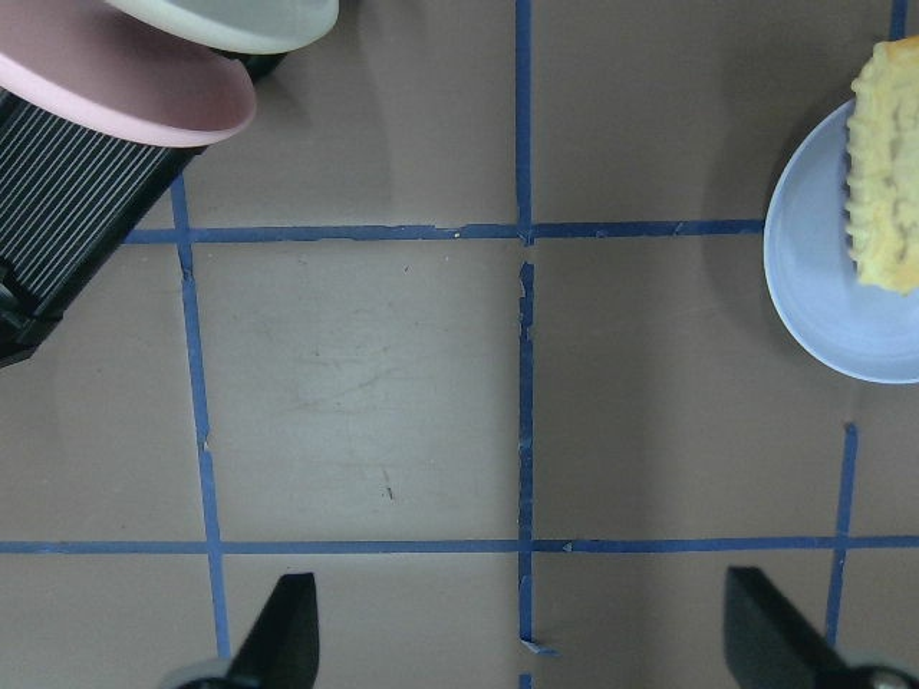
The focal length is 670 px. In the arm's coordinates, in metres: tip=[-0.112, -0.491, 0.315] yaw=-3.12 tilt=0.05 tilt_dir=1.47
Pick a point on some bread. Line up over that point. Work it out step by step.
Bread: pixel (882, 207)
Where the gripper would land: (486, 353)
Error right in the picture ≈ 0.243 m
Error up in the picture ≈ 0.095 m
Picture right, in the arm's axes = (cos(yaw), sin(yaw)) = (cos(-3.12), sin(-3.12)) = (-1.000, -0.022)
Picture up, in the arm's axes = (-sin(yaw), cos(yaw)) = (0.022, -1.000)
Move = error right × picture right + error up × picture up = 0.243 × (-1.000, -0.022) + 0.095 × (0.022, -1.000) = (-0.241, -0.100) m
New position = tip + move = (-0.112, -0.491) + (-0.241, -0.100) = (-0.353, -0.591) m
Length of the move = √((-0.241)² + (-0.100)²) = 0.261 m
Lined up before moving (within 0.02 m)? 0.261 ≥ 0.02, so no
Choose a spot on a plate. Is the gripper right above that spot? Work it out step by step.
Plate: pixel (859, 329)
Where the gripper would land: (486, 353)
Error right in the picture ≈ 0.262 m
Error up in the picture ≈ 0.012 m
Picture right, in the arm's axes = (cos(yaw), sin(yaw)) = (cos(-3.12), sin(-3.12)) = (-1.000, -0.022)
Picture up, in the arm's axes = (-sin(yaw), cos(yaw)) = (0.022, -1.000)
Move = error right × picture right + error up × picture up = 0.262 × (-1.000, -0.022) + 0.012 × (0.022, -1.000) = (-0.262, -0.018) m
New position = tip + move = (-0.112, -0.491) + (-0.262, -0.018) = (-0.374, -0.509) m
Length of the move = √((-0.262)² + (-0.018)²) = 0.263 m
Lined up (within 0.02 m)? 0.263 ≥ 0.02, so no
